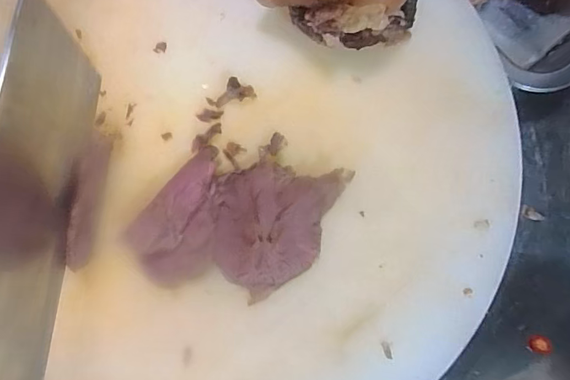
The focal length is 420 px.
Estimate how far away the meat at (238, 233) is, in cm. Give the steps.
Opposite edges: (126, 230), (322, 229)
True size ≈ 11.0 cm
Size in the image = √((322 − 126)² + (230 − 229)²) = 196 px
Distance = focal length × true size ÷ size in the image = 420 × 11.0 ÷ 196 = 23.6 cm
